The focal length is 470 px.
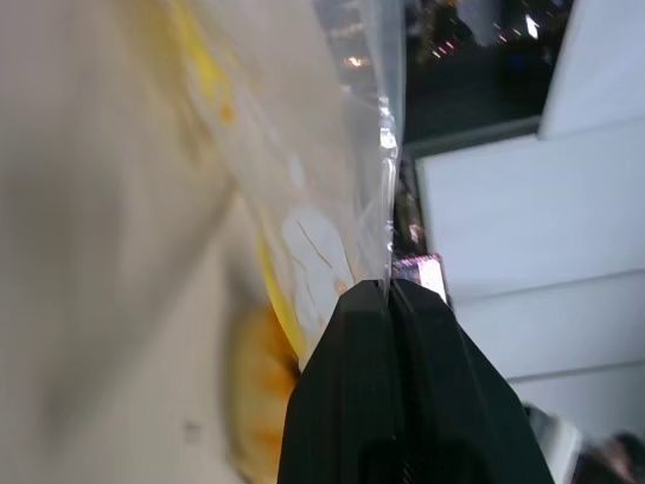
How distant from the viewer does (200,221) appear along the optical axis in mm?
197

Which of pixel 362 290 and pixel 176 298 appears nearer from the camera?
pixel 362 290

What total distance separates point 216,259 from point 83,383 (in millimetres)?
91

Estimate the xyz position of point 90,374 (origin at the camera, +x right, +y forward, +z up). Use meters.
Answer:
(-0.062, 0.124, -0.035)

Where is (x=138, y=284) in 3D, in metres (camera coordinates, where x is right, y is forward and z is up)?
(-0.059, 0.150, -0.014)

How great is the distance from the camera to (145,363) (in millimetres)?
147

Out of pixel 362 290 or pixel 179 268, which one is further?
pixel 179 268

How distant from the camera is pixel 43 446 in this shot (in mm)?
106

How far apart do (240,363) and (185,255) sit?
0.215 feet

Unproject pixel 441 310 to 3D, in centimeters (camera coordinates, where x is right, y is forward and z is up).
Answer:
(2.0, 7.7, -1.1)

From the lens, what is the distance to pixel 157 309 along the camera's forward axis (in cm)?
15.9

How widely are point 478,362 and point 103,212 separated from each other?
0.117m

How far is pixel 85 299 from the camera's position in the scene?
0.416 feet

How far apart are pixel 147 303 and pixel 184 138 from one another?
0.239ft

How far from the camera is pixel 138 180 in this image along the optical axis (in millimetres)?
157

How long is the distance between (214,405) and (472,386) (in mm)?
153

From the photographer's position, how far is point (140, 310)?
14.9 centimetres

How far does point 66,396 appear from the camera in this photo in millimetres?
115

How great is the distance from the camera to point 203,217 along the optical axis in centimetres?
19.9

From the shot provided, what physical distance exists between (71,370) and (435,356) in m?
0.096
